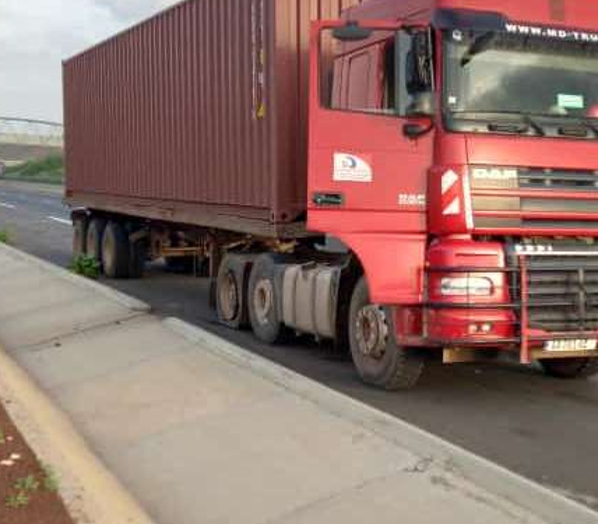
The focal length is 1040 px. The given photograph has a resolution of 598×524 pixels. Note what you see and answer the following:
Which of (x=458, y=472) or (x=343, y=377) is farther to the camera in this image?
(x=343, y=377)

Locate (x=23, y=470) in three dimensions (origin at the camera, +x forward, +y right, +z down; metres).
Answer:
(6.23, -1.60, 1.21)

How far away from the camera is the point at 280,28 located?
1039cm

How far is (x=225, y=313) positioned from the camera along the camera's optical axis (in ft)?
42.1

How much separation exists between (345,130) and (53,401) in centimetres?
359

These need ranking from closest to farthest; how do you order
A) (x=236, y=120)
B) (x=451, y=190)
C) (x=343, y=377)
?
(x=451, y=190) → (x=343, y=377) → (x=236, y=120)

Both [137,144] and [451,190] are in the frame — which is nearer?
[451,190]

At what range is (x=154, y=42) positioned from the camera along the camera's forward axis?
15198 millimetres

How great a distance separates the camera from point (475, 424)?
7841 mm

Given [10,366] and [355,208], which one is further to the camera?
[10,366]

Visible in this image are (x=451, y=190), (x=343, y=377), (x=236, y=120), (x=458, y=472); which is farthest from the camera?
(x=236, y=120)

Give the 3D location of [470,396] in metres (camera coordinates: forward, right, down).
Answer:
(8.81, 1.46, 1.14)

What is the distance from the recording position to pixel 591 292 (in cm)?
811

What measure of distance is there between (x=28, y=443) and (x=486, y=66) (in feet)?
14.1

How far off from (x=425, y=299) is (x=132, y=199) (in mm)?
9626

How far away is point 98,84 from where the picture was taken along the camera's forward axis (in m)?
18.7

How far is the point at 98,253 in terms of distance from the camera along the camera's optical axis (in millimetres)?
19880

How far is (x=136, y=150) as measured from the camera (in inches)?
645

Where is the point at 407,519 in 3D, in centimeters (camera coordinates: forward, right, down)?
(511, 53, 126)

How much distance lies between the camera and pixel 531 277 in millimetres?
7885

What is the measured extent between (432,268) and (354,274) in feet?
5.45

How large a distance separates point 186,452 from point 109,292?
6.83 meters

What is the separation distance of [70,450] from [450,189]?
130 inches
